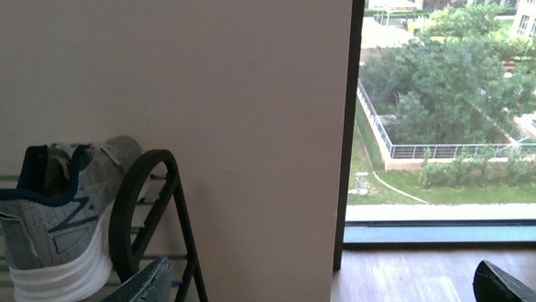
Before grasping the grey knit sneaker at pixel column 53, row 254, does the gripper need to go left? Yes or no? yes
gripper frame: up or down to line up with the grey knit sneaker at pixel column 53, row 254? down
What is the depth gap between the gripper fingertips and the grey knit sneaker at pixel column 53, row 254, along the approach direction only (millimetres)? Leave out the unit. 181
